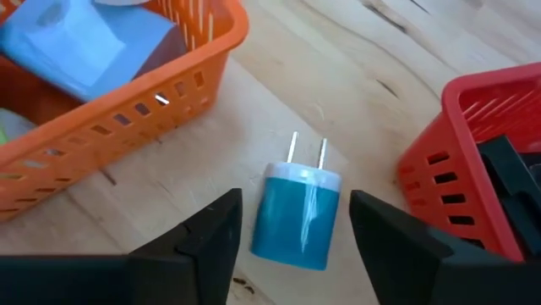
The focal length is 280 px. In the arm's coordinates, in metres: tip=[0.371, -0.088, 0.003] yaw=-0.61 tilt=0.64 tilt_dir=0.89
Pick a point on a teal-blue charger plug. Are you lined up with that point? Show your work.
Teal-blue charger plug: at (297, 219)
Where the gripper would land if lowered straight down: (297, 201)
Gap right in the picture ≈ 0.000 m
Gap up in the picture ≈ -0.007 m
Picture right, in the arm's axes = (cos(yaw), sin(yaw)) = (cos(-0.61), sin(-0.61)) = (0.820, -0.573)
Picture up, in the arm's axes = (-sin(yaw), cos(yaw)) = (0.573, 0.820)
Move = gap right * picture right + gap up * picture up = 0.000 * (0.820, -0.573) + (-0.007) * (0.573, 0.820) = (-0.004, -0.006) m
Goal = tip + move = (0.371, -0.088) + (-0.004, -0.006) = (0.367, -0.094) m
Length of the move = sqrt((-0.004)^2 + (-0.006)^2) = 0.007 m
Lined up (within 0.02 m)? 0.007 < 0.02, so yes
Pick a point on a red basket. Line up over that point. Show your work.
Red basket: at (473, 152)
Where the gripper would land if lowered straight down: (297, 201)
Gap right in the picture ≈ 0.046 m
Gap up in the picture ≈ 0.010 m
Picture right, in the arm's axes = (cos(yaw), sin(yaw)) = (cos(-0.61), sin(-0.61)) = (0.820, -0.573)
Picture up, in the arm's axes = (-sin(yaw), cos(yaw)) = (0.573, 0.820)
Move = gap right * picture right + gap up * picture up = 0.046 * (0.820, -0.573) + 0.010 * (0.573, 0.820) = (0.043, -0.018) m
Goal = tip + move = (0.371, -0.088) + (0.043, -0.018) = (0.414, -0.106) m
Length of the move = sqrt(0.043^2 + (-0.018)^2) = 0.047 m
Lined up already (within 0.02 m)? 0.047 >= 0.02, so no
